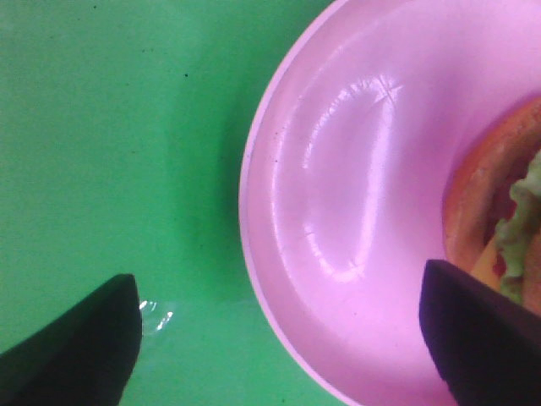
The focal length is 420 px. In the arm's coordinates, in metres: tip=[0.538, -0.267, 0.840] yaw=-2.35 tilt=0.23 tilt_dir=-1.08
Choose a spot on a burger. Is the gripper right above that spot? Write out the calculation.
Burger: pixel (493, 194)
Going straight down, the gripper lands at: (257, 241)
Error right in the image ~ 0.101 m
Error up in the image ~ 0.020 m
Image right, in the arm's axes = (cos(yaw), sin(yaw)) = (cos(-2.35), sin(-2.35)) = (-0.703, -0.711)
Image up, in the arm's axes = (-sin(yaw), cos(yaw)) = (0.711, -0.703)
Move = error right * image right + error up * image up = 0.101 * (-0.703, -0.711) + 0.020 * (0.711, -0.703) = (-0.057, -0.086) m
Goal = tip + move = (0.538, -0.267) + (-0.057, -0.086) = (0.481, -0.353) m
Length of the move = sqrt((-0.057)**2 + (-0.086)**2) = 0.103 m
Lined up (within 0.02 m)? 0.103 >= 0.02, so no
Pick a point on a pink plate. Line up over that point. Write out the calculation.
Pink plate: pixel (378, 101)
Going straight down, the gripper lands at: (257, 241)
Error right in the image ~ 0.052 m
Error up in the image ~ 0.060 m
Image right, in the arm's axes = (cos(yaw), sin(yaw)) = (cos(-2.35), sin(-2.35)) = (-0.703, -0.711)
Image up, in the arm's axes = (-sin(yaw), cos(yaw)) = (0.711, -0.703)
Move = error right * image right + error up * image up = 0.052 * (-0.703, -0.711) + 0.060 * (0.711, -0.703) = (0.006, -0.079) m
Goal = tip + move = (0.538, -0.267) + (0.006, -0.079) = (0.544, -0.346) m
Length of the move = sqrt(0.006**2 + (-0.079)**2) = 0.079 m
Lined up to begin with (within 0.02 m)? 0.079 >= 0.02, so no
